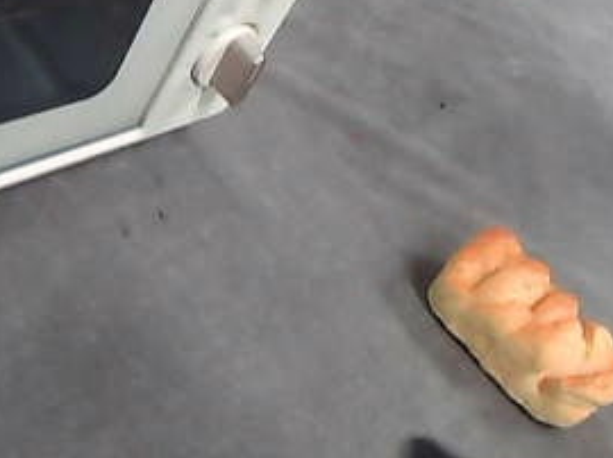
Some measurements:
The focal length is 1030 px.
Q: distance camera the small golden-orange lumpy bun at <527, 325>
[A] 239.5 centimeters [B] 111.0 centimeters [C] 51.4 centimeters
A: C
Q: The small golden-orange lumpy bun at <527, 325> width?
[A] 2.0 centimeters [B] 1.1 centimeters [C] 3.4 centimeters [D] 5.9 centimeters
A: D
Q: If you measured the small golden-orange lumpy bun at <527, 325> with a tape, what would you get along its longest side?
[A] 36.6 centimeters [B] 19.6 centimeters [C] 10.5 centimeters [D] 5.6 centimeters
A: C
